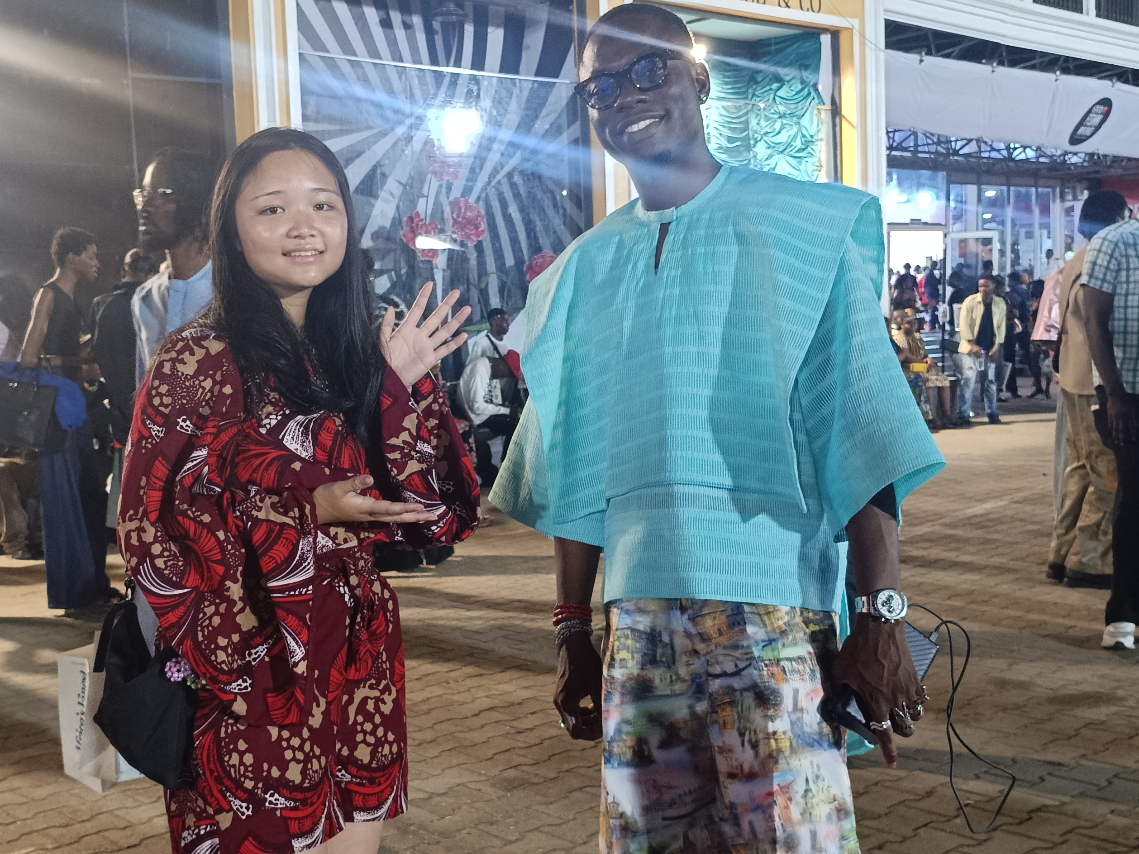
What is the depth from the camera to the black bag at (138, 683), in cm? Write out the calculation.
Edge pixels: (97, 641), (191, 779)
Real size across the view ≈ 24.1 cm
Size in the image = √((191 - 97)² + (779 - 641)²) = 167 px
Focal length ≈ 1390 px
Distance from the camera = focal length × real size / size in the image = 1390 × 24.1 / 167 = 200.6 cm
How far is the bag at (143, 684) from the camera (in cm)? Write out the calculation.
Edge pixels: (113, 603), (185, 787)
Real size across the view ≈ 28.5 cm
Size in the image = √((185 - 113)² + (787 - 603)²) = 198 px
Distance from the camera = focal length × real size / size in the image = 1390 × 28.5 / 198 = 200.1 cm
